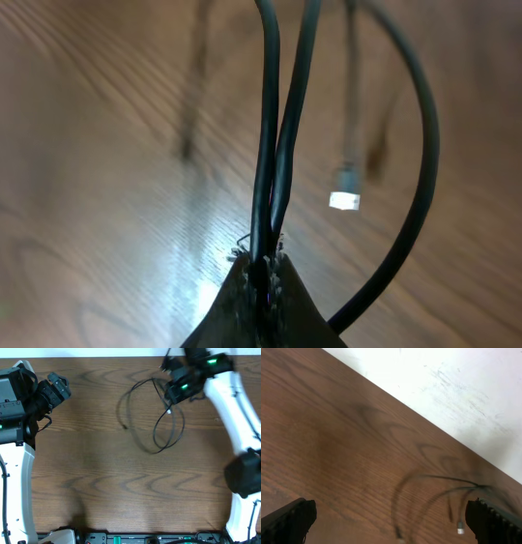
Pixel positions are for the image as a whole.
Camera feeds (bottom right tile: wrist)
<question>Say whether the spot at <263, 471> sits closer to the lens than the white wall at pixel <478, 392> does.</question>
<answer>Yes</answer>
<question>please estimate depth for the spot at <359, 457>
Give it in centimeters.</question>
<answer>41.5 cm</answer>
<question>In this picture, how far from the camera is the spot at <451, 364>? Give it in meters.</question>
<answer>0.390 m</answer>
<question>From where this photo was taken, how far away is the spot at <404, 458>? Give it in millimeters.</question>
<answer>478 mm</answer>
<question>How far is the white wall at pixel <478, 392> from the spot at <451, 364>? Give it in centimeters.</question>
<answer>10.3 cm</answer>
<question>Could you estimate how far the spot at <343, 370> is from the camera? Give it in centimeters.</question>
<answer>46.4 cm</answer>
